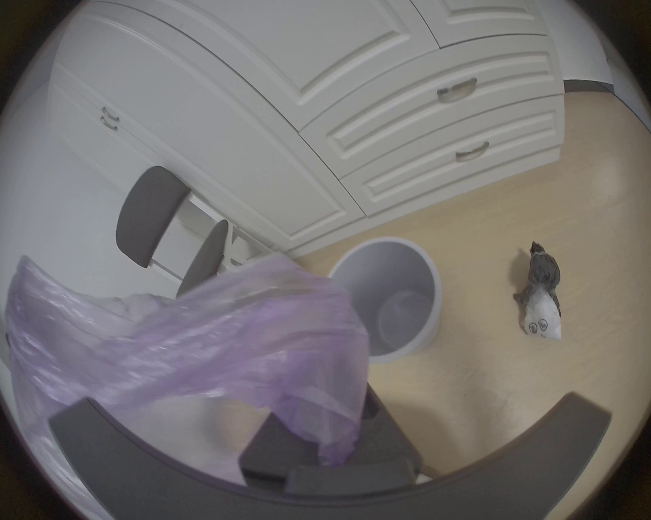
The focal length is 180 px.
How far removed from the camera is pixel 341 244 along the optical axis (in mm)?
766

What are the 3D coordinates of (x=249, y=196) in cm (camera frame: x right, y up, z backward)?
(-27.7, 23.3, -58.6)

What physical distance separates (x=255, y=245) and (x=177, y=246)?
1.696 feet

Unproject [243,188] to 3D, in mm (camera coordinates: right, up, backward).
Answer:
(-287, 254, -554)

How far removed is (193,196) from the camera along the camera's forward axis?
53.2 centimetres

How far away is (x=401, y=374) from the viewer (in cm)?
38.5

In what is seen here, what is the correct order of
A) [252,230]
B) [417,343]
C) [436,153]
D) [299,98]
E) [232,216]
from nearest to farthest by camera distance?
[417,343], [299,98], [436,153], [232,216], [252,230]

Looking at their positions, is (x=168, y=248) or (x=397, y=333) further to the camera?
(x=168, y=248)

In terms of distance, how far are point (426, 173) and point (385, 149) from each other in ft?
0.507

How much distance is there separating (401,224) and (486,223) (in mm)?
286

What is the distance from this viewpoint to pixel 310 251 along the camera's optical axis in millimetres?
867

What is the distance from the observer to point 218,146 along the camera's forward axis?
0.417 meters

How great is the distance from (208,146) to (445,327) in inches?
32.87

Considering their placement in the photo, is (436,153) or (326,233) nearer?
(436,153)

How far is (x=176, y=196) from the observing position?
0.489m

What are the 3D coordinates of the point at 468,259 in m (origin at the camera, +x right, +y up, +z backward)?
(0.397, 0.005, -0.407)

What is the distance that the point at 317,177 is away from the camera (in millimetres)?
510

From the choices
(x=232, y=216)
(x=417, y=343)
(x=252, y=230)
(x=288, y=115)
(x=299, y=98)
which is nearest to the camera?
(x=417, y=343)

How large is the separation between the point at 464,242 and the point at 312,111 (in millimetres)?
541

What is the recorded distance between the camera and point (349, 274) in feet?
1.303

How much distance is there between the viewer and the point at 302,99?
0.320m

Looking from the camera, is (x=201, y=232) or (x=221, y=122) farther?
(x=201, y=232)

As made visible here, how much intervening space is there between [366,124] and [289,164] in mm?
242
